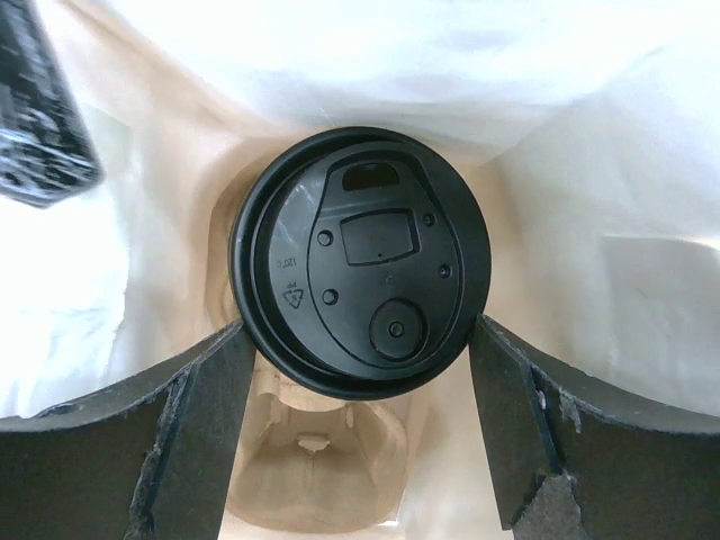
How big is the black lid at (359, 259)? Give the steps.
Physical size ≈ 8.3 cm
Edge pixels: (301, 143), (421, 384)
Apparent size = √((421 - 301)² + (384 - 143)²) = 269 px
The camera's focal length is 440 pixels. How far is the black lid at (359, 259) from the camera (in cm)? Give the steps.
Distance = focal length · physical size / apparent size = 440 · 8.3 / 269 = 13.6 cm
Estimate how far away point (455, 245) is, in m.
0.141
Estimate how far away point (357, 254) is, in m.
0.133
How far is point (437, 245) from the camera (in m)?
0.139
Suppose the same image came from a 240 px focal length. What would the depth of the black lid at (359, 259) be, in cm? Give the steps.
Distance = focal length · physical size / apparent size = 240 · 8.3 / 269 = 7.4 cm
